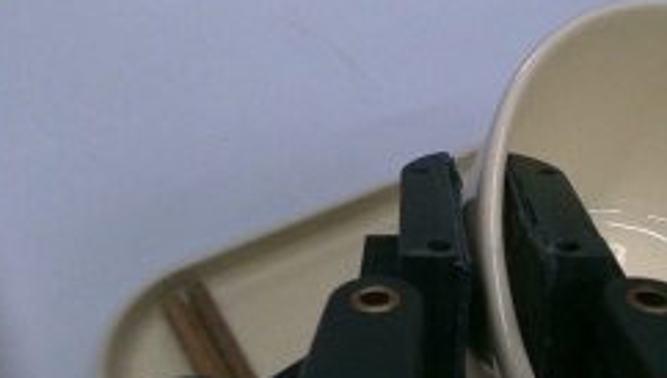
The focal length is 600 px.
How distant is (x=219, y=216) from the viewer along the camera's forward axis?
23.8 centimetres

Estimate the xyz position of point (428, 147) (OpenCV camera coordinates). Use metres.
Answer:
(0.043, -0.019, 0.267)

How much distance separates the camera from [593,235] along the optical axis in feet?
0.247

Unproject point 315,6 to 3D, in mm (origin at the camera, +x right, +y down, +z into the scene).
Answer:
(-9, -98, 325)

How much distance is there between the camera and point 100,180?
0.246 m

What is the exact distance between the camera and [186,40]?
301 millimetres

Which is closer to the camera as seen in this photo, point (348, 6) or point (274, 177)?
point (274, 177)

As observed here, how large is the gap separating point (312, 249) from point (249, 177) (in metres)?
0.044

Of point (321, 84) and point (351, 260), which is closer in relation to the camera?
point (351, 260)

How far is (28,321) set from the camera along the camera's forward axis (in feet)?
0.684

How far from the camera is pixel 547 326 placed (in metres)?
0.073

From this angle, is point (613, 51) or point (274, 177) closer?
point (613, 51)

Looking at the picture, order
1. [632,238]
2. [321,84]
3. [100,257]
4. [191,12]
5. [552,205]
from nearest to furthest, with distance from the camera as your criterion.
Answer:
[552,205] < [632,238] < [100,257] < [321,84] < [191,12]

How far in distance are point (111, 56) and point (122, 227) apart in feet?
0.319

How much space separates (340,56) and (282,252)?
4.76 inches

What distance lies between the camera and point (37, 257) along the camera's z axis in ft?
0.732

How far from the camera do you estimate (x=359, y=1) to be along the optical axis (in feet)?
1.089

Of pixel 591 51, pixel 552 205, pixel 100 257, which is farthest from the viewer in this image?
pixel 100 257

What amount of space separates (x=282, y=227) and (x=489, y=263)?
5.68 inches

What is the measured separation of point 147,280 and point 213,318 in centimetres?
2.5

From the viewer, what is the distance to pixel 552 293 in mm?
72

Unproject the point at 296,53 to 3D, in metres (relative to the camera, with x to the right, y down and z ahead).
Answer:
(-0.018, -0.067, 0.300)

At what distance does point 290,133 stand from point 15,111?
0.367 feet
